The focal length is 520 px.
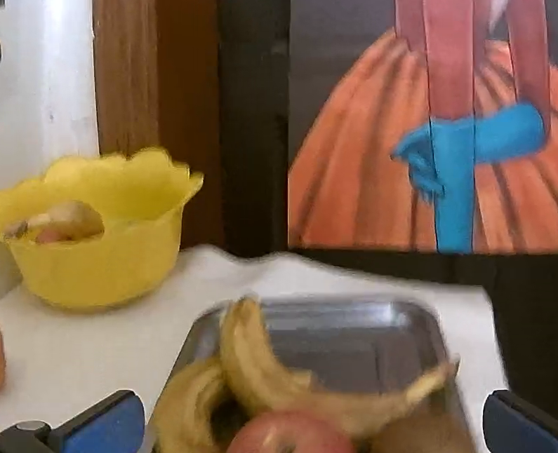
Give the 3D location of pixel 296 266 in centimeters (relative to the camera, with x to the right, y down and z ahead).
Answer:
(1.9, 4.2, 55.9)

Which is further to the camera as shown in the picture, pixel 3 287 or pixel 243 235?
pixel 243 235

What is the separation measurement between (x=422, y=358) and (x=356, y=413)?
116 millimetres

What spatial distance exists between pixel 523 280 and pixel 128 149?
0.683m

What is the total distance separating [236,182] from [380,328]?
43.6 cm

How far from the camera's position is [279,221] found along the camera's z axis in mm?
832

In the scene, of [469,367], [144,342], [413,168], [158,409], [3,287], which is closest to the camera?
[158,409]

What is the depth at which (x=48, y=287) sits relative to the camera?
1.446 ft

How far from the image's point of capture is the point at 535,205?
0.801 meters

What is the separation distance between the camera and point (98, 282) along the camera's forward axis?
0.439 meters

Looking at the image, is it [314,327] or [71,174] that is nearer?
[314,327]

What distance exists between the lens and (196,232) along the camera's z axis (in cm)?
71.8

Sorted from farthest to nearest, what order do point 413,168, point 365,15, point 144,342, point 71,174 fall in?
point 413,168 → point 365,15 → point 71,174 → point 144,342

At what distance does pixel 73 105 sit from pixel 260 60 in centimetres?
29.0

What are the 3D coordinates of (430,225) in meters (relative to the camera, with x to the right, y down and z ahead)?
(0.242, -0.004, 0.820)

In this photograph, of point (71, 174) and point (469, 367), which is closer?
point (469, 367)

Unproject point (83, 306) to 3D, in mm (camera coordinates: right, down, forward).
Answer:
(-180, 71, 455)

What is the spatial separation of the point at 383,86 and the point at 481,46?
0.166 meters

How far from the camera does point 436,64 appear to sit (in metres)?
0.734

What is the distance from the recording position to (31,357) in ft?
1.314

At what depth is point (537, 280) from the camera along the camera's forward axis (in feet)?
2.786

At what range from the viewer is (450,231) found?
2.695 ft

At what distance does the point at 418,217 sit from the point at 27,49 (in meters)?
0.615
